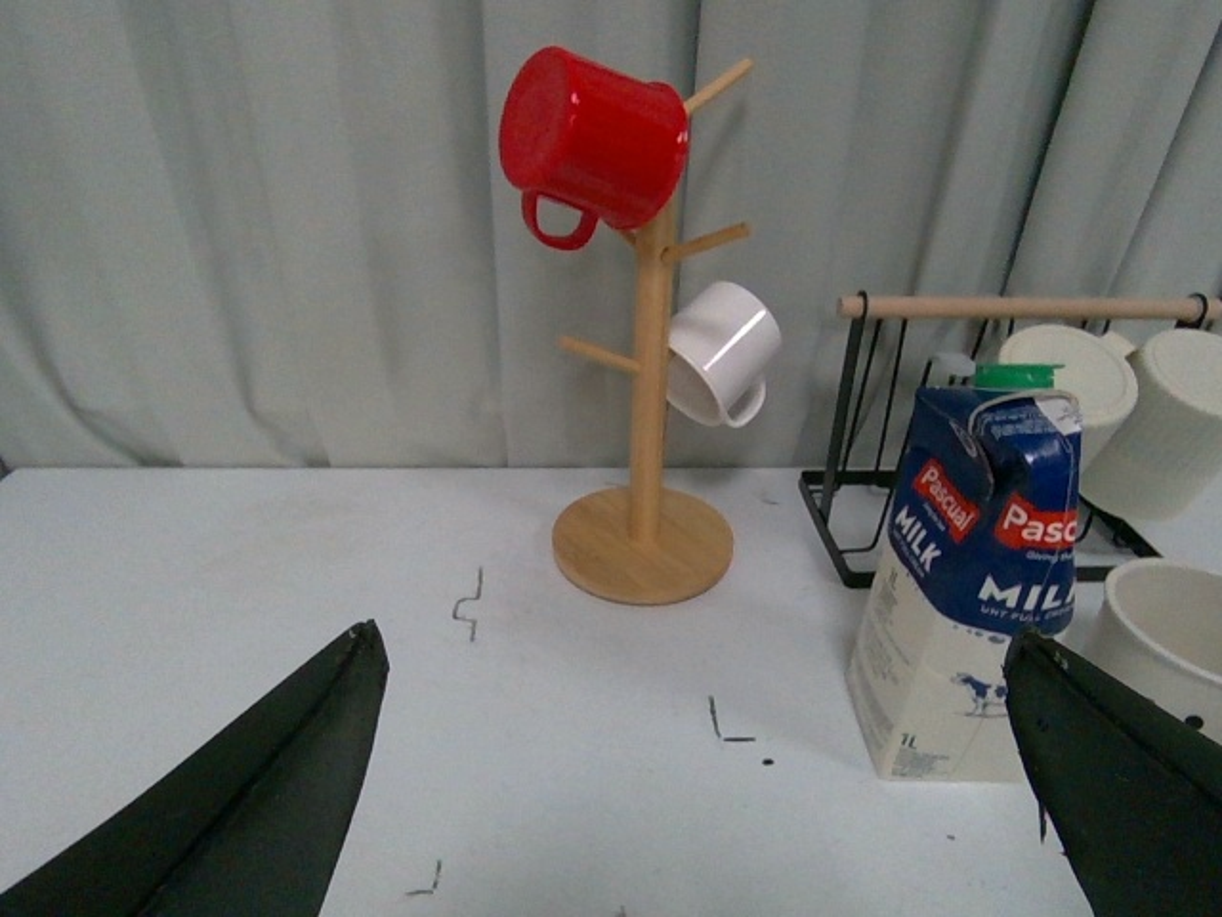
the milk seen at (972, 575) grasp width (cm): 9
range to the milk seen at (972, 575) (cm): 30
